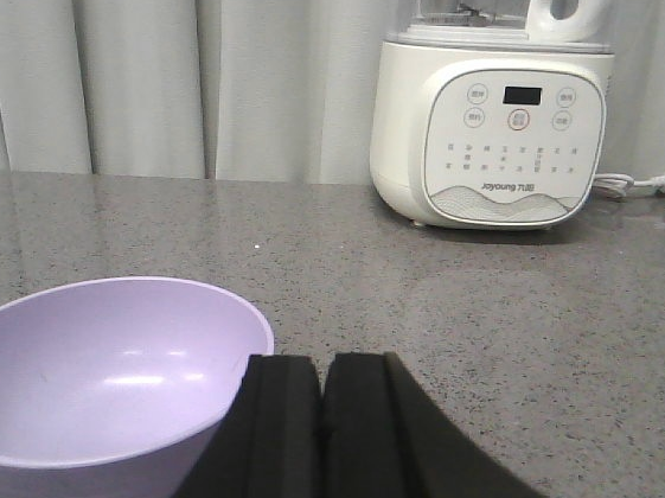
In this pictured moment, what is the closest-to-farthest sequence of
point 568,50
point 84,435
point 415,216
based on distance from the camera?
point 84,435 < point 568,50 < point 415,216

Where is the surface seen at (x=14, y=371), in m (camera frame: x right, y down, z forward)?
(-0.142, 0.055, 0.263)

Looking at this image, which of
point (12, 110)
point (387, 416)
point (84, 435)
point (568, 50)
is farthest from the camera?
point (12, 110)

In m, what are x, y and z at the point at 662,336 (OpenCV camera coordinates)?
(0.215, 0.057, 0.391)

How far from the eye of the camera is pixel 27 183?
2.089 ft

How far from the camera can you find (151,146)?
67.6cm

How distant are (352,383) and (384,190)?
0.473 m

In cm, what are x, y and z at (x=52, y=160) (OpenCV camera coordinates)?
(-32.3, -10.2, 67.4)

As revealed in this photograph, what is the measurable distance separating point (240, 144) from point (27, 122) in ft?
0.775

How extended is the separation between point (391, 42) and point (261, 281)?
264 mm

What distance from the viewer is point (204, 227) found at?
1.764 feet

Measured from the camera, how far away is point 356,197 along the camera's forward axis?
2.110 ft

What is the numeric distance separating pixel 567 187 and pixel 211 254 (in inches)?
12.09

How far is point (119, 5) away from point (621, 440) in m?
0.615

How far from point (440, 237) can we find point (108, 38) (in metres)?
0.425

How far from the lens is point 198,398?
278mm

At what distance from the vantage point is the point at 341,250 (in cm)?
50.2

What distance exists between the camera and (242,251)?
0.489 meters

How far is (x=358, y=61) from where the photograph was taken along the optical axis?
25.18 inches

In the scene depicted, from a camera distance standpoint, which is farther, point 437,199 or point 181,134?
point 181,134

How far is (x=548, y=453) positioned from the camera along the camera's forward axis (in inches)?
11.13

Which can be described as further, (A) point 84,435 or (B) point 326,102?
(B) point 326,102
